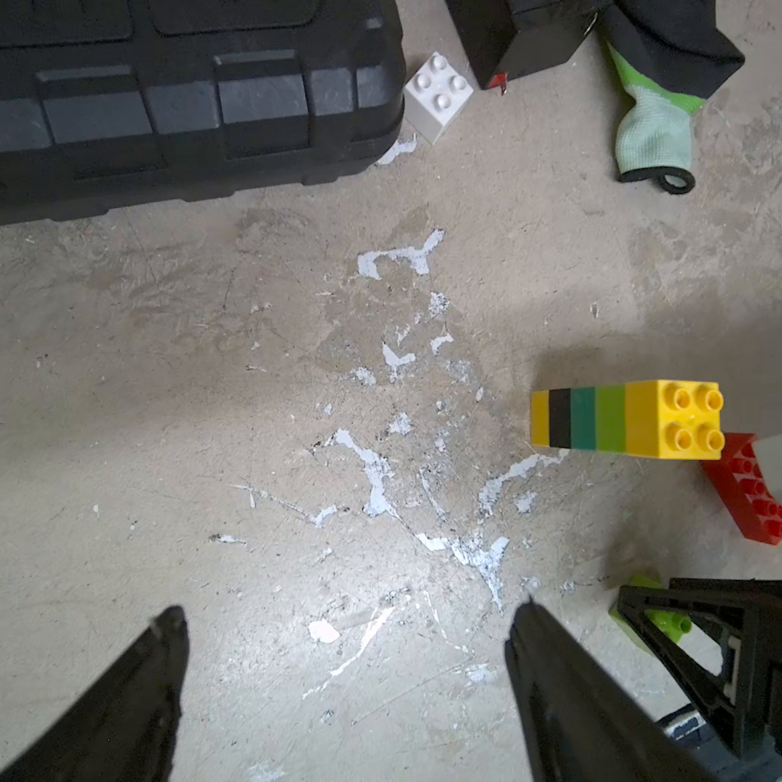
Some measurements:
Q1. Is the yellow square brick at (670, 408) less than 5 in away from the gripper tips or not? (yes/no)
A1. no

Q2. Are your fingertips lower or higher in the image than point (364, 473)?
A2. lower

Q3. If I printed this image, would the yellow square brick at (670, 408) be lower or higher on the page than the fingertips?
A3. higher

